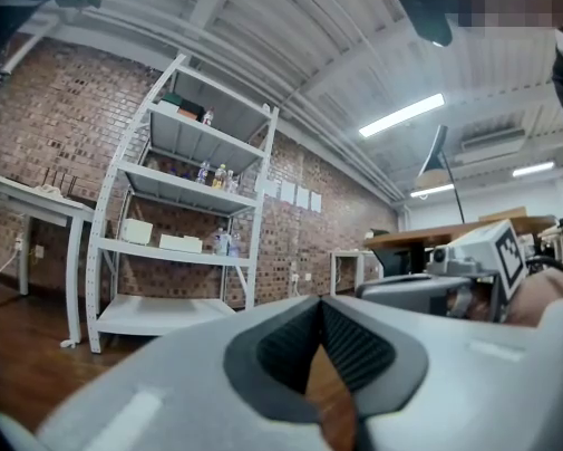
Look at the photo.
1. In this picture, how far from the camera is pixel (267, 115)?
4.2 ft
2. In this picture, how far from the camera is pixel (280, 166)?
6.7 ft
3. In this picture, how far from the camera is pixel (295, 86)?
6.2 ft
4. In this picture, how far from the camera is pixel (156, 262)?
4.0 ft
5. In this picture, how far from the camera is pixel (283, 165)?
6.9 ft
